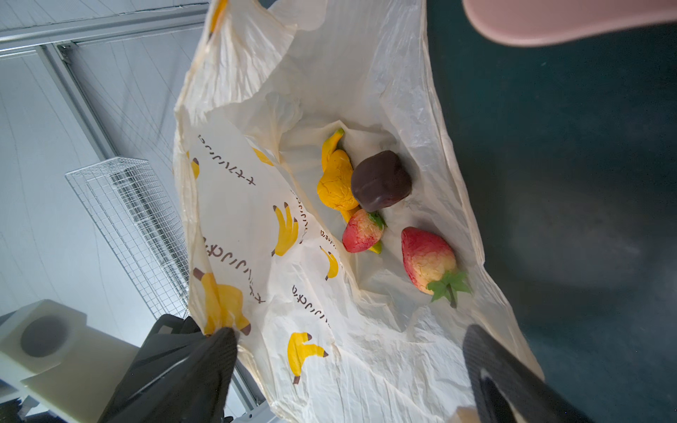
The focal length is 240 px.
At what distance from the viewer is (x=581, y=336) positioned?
0.158m

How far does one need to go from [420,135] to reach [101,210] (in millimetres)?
720

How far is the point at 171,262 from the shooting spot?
2.010ft

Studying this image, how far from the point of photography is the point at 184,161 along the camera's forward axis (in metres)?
0.141

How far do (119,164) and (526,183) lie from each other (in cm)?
75.8

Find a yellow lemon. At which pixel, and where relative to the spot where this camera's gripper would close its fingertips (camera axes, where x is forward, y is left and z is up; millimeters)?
[335, 183], offset (236, 15, 77)

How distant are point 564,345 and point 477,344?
0.147 meters

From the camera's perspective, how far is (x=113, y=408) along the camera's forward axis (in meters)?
0.147

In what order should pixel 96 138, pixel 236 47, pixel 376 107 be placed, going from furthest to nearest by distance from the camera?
pixel 96 138 → pixel 376 107 → pixel 236 47

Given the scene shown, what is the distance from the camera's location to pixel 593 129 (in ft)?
0.379

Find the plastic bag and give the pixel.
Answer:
(293, 293)

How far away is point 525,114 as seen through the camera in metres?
0.139

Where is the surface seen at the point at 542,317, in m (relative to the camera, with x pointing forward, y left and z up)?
(0.178, -0.146, -0.080)

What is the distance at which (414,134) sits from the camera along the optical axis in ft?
0.658

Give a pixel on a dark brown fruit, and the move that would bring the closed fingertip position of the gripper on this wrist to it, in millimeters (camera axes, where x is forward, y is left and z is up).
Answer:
[381,181], offset (140, -35, 72)

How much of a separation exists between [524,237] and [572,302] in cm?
4.6

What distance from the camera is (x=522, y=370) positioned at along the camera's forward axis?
7.0 centimetres

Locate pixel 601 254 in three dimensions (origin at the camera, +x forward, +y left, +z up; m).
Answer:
(0.132, -0.141, -0.026)

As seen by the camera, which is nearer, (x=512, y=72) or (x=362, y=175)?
(x=512, y=72)

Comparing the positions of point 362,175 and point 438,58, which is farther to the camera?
point 362,175
